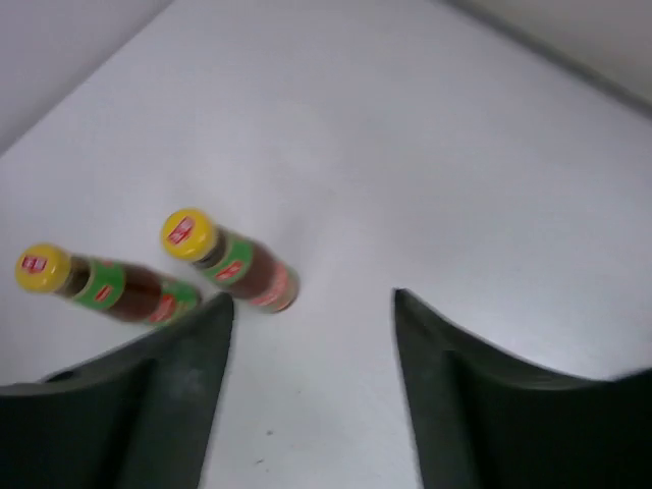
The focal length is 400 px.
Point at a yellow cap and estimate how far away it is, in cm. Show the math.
Location: (44, 264)
Endpoints: (15, 267), (70, 267)
Size in pixels = 70 - 15 = 55 px
Physical size ≈ 3.4 cm
Depth = focal length * physical size / size in pixels = 400 * 3.4 / 55 = 24.7 cm
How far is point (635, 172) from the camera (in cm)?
39.4
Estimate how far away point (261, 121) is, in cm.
48.7
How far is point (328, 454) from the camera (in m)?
0.367
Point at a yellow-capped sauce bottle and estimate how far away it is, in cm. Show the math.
Location: (229, 259)
Endpoints: (215, 283), (245, 237)
Size in pixels = sqrt((245 - 215)^2 + (283 - 237)^2) = 55 px
Physical size ≈ 3.9 cm
Depth = focal length * physical size / size in pixels = 400 * 3.9 / 55 = 28.4 cm
